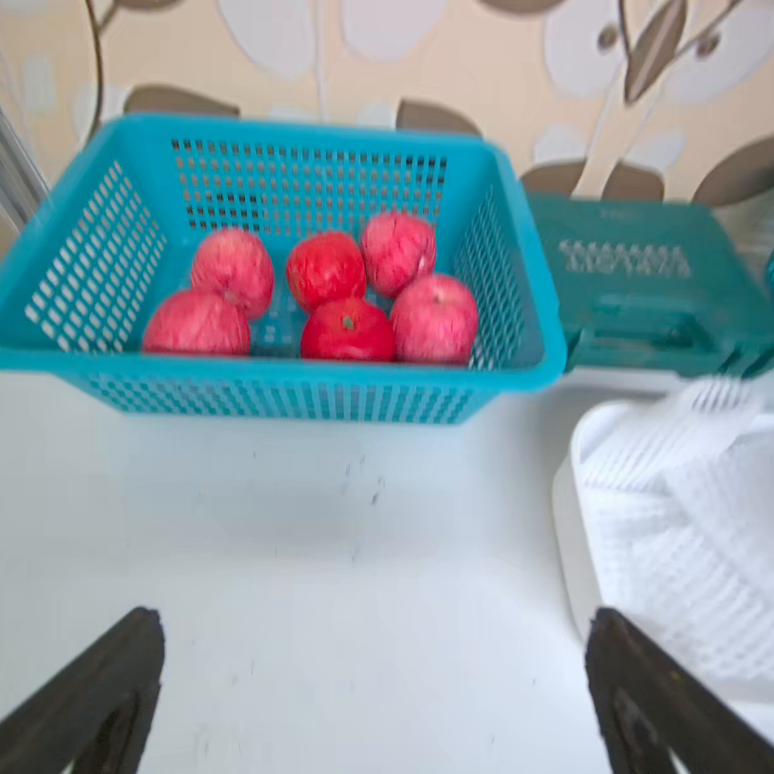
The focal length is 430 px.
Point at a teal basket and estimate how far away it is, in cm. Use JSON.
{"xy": [267, 369], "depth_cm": 24.2}
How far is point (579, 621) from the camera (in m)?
0.259
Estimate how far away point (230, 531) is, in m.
0.294
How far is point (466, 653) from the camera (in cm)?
26.2
